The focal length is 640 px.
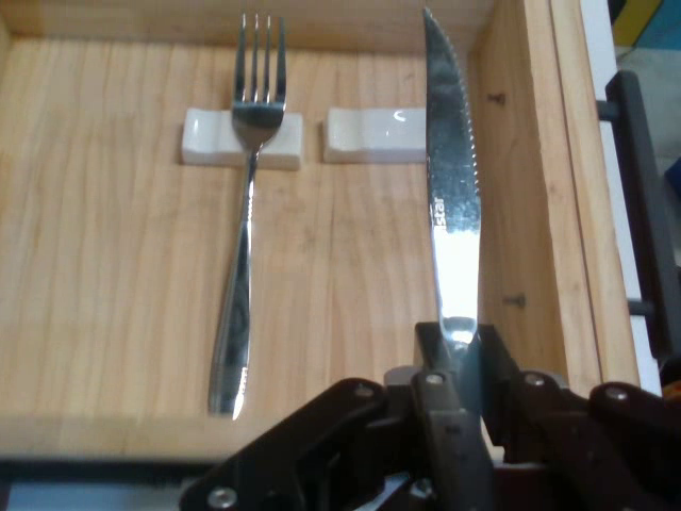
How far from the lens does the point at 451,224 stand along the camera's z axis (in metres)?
0.183

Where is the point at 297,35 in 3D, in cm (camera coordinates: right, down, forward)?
(-2.9, -14.7, 43.5)

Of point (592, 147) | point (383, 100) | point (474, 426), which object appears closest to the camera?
point (474, 426)

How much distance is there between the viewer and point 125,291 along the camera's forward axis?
0.373m

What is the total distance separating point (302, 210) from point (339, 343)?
0.087 m

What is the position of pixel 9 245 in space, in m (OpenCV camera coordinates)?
(-0.194, -0.005, 0.380)

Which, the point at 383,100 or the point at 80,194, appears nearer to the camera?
the point at 80,194

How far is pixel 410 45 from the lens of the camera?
1.447 ft

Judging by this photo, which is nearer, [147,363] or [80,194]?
[147,363]

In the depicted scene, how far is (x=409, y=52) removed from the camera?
447mm

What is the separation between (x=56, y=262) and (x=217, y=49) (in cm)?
17.8

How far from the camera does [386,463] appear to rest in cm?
13.5

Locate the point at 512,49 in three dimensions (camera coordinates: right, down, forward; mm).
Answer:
(99, -119, 377)

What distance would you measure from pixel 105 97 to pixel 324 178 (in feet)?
0.503

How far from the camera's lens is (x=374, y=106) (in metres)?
0.430

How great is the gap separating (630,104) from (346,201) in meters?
0.182

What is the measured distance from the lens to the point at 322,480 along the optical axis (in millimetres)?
120

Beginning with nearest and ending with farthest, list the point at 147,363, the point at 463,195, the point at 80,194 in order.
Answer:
the point at 463,195 → the point at 147,363 → the point at 80,194

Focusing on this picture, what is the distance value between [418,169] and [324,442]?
0.312 metres

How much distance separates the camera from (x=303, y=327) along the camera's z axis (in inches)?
14.57

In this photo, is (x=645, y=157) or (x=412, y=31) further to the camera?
(x=412, y=31)

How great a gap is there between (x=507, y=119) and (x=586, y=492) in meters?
0.312

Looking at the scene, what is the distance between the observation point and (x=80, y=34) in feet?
1.435
